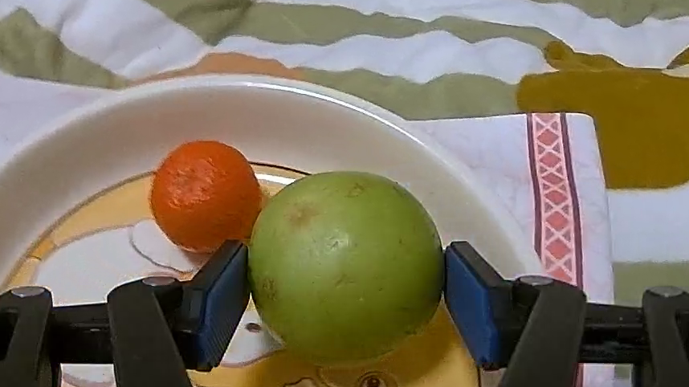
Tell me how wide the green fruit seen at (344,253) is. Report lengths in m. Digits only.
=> 0.045
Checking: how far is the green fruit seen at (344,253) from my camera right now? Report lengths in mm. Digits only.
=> 126
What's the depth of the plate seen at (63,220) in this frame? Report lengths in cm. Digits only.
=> 20.0
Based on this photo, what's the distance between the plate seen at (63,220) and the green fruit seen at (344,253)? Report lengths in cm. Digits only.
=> 12.6
